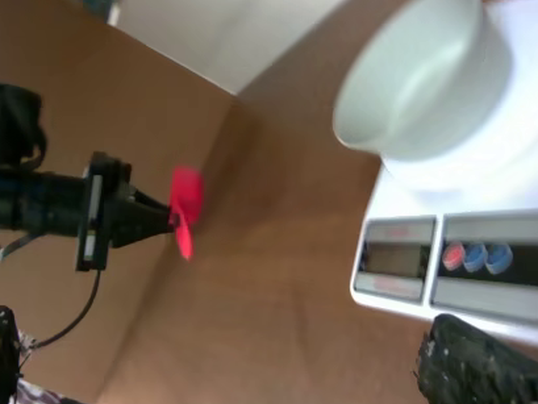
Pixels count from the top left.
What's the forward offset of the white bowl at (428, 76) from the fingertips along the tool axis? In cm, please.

25.3 centimeters.

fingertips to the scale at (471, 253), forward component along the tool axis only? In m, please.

0.131 meters.

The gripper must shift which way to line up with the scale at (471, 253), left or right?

Right.

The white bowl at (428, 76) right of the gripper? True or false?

True.

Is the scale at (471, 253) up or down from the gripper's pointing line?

Down.

